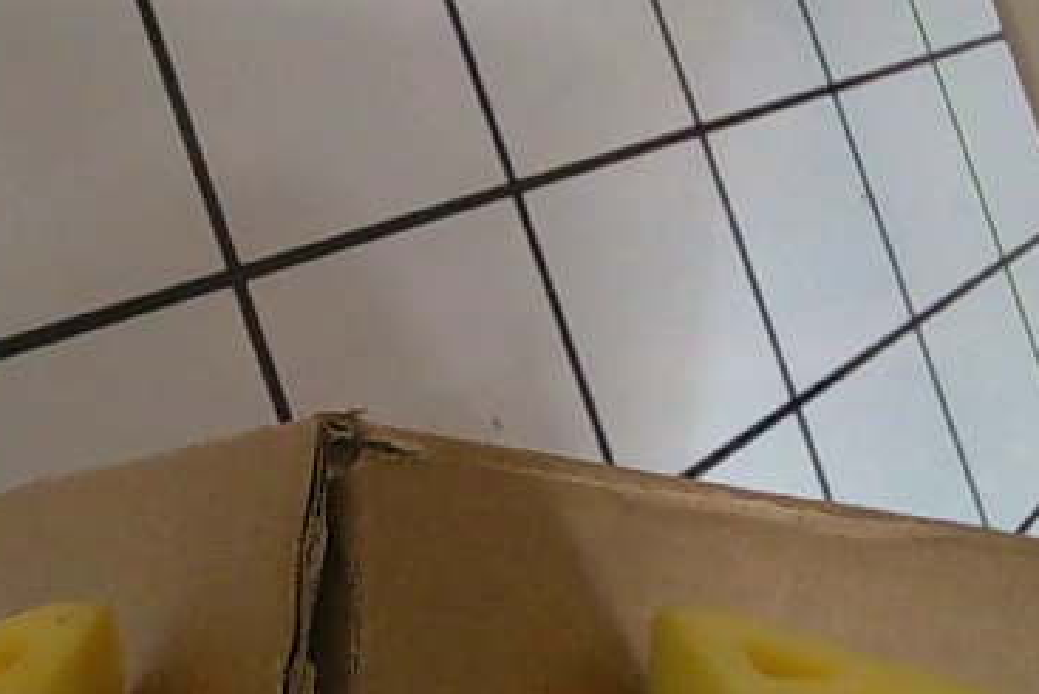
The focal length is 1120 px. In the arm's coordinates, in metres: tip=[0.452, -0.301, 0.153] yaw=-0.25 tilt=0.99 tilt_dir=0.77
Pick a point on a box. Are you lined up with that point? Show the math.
Box: at (383, 624)
Going straight down, the gripper lands at: (379, 657)
Error right in the picture ≈ -0.009 m
Error up in the picture ≈ 0.002 m
Picture right, in the arm's axes = (cos(yaw), sin(yaw)) = (cos(-0.25), sin(-0.25)) = (0.969, -0.247)
Picture up, in the arm's axes = (-sin(yaw), cos(yaw)) = (0.247, 0.969)
Move = error right × picture right + error up × picture up = -0.009 × (0.969, -0.247) + 0.002 × (0.247, 0.969) = (-0.008, 0.004) m
Target = tip + move = (0.452, -0.301) + (-0.008, 0.004) = (0.444, -0.297) m
Length of the move = √((-0.008)² + 0.004²) = 0.009 m
Lined up (within 0.02 m)? 0.009 < 0.02, so yes
